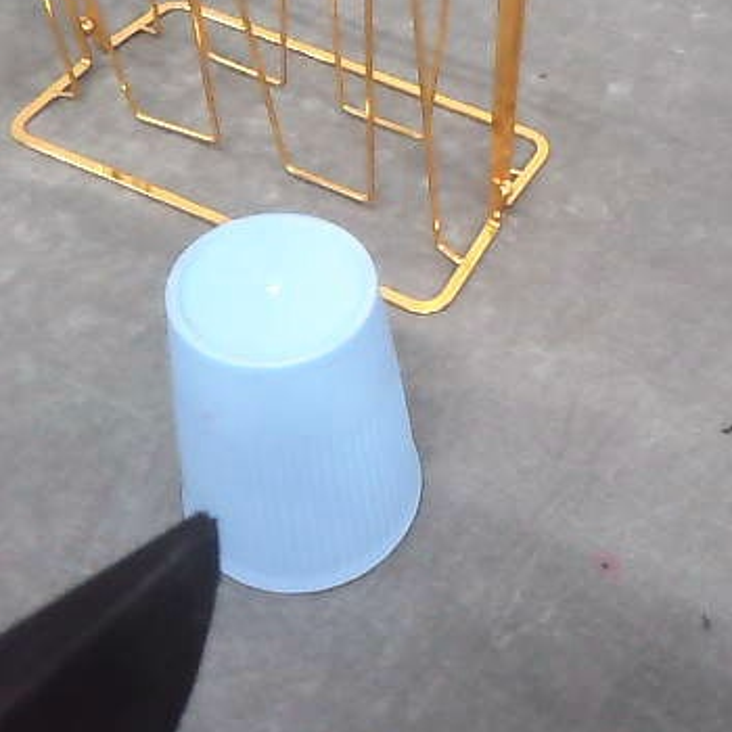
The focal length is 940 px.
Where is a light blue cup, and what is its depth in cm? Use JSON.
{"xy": [295, 448], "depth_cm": 26.4}
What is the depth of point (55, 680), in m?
0.08
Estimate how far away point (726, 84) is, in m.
0.50
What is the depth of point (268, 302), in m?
0.25
